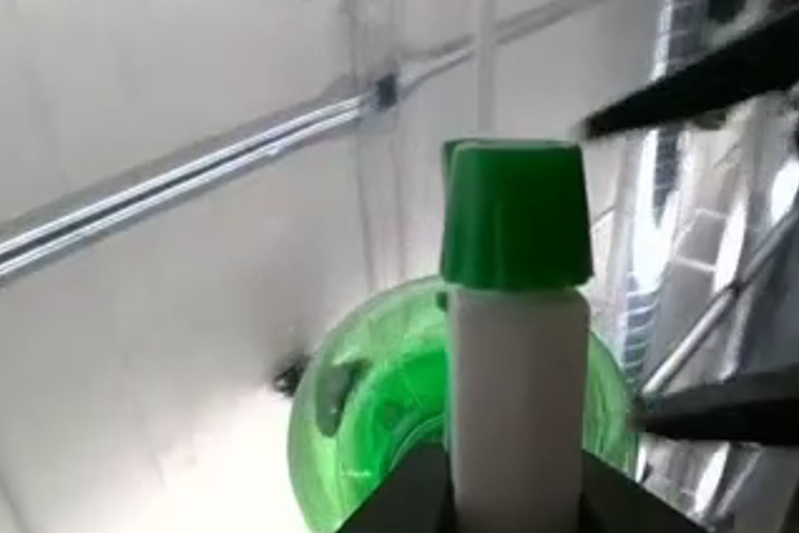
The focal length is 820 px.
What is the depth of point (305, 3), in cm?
210.1
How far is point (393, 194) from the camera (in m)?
2.567
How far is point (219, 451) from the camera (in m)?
2.432
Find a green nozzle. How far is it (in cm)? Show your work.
Position in the image: (513, 217)
Edges: (516, 142), (516, 290)
Apparent size = 290 − 142 = 148 px
True size ≈ 1.5 cm
Depth = focal length × true size / apparent size = 820 × 1.5 / 148 = 8.3 cm
